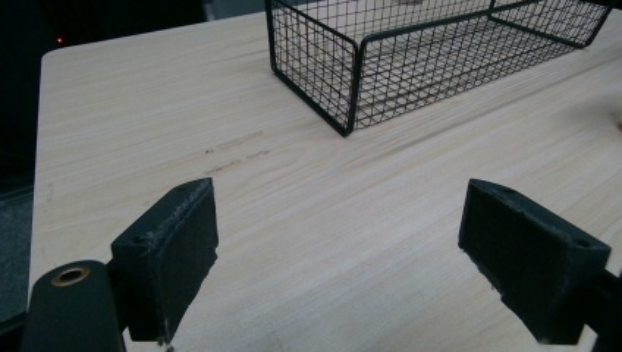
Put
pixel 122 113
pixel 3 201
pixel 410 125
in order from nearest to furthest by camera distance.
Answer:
pixel 410 125 → pixel 122 113 → pixel 3 201

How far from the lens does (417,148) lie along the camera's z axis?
0.856 feet

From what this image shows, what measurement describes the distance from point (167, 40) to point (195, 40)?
3.9 cm

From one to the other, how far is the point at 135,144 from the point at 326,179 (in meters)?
0.167

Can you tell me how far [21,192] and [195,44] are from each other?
114.2cm

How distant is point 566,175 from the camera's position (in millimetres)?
236

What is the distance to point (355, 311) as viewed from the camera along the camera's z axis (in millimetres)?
168

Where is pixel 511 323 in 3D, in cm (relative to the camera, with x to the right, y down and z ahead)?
(10.2, 7.5, 16.1)

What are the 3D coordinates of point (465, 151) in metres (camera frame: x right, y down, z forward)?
(0.125, -0.020, 0.258)

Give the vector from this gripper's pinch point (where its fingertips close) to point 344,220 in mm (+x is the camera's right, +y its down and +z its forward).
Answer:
(12, 22, 97)

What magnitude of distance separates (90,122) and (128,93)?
55mm

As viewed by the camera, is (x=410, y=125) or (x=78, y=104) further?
(x=78, y=104)

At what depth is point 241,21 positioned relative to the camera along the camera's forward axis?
1.569ft

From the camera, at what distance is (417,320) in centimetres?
16.4

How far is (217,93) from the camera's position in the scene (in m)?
0.328

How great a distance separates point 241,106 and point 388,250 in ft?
0.652

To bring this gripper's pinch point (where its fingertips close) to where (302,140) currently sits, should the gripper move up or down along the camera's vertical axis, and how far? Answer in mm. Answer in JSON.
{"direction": "up", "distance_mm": 38}

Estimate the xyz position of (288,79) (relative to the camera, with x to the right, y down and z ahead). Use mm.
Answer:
(-24, -101, 334)

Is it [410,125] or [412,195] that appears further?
[410,125]

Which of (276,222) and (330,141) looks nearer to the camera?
(276,222)

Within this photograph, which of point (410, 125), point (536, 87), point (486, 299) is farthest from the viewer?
point (536, 87)

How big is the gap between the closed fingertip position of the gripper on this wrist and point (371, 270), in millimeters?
89

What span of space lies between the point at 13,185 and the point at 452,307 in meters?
1.498

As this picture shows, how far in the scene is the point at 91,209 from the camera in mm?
220

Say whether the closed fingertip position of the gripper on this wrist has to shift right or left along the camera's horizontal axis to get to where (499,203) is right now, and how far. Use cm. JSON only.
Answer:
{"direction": "right", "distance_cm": 3.9}

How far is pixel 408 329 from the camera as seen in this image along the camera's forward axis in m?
0.161

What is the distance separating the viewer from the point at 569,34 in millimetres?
427
